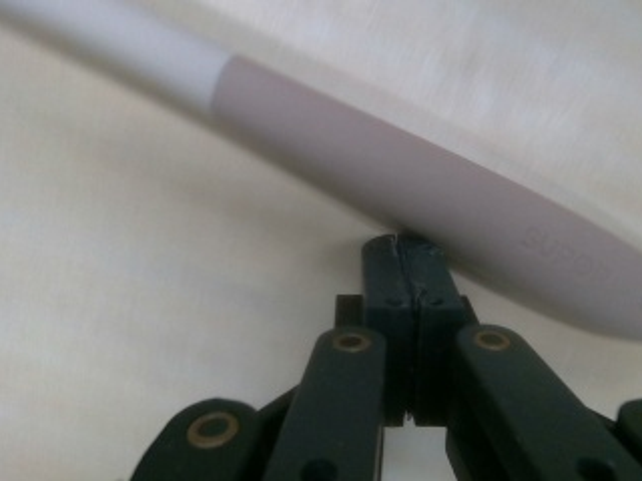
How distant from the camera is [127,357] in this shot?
0.134m

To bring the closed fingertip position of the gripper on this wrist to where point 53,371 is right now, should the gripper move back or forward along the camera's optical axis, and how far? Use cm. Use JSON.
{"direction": "forward", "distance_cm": 2.5}

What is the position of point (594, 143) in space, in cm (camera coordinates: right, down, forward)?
(7.3, -2.6, 10.9)

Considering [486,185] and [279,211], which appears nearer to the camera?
[486,185]

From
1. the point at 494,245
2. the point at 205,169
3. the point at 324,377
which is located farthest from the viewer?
the point at 205,169

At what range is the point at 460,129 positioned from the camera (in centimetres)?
11.2

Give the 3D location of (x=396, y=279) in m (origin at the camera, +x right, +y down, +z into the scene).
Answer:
(0.015, 0.008, 0.084)

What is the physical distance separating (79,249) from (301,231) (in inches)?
2.47

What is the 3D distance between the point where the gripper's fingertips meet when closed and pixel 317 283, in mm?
23

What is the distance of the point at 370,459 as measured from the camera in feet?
0.159

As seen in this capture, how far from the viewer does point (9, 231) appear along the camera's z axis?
0.421 feet

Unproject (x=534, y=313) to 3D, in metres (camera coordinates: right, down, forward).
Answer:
(0.053, 0.018, 0.105)

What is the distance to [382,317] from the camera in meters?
0.077

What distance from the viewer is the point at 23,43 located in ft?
0.385

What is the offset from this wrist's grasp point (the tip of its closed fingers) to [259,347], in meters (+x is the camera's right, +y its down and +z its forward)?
(-0.036, 0.025, 0.019)

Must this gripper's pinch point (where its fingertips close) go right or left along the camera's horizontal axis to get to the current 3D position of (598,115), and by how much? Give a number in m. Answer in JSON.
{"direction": "right", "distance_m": 0.055}

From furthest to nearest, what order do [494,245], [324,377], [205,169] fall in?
[205,169], [494,245], [324,377]

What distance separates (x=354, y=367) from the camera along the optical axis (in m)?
0.066

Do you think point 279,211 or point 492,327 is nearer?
point 492,327

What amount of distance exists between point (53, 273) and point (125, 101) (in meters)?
0.054

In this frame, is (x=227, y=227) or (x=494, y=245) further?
(x=227, y=227)

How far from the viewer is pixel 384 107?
11.3 cm

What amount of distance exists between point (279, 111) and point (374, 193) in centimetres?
3.7

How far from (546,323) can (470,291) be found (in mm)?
23

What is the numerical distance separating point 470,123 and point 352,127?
3.3 cm

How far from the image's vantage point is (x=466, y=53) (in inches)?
4.25

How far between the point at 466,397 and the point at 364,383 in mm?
17
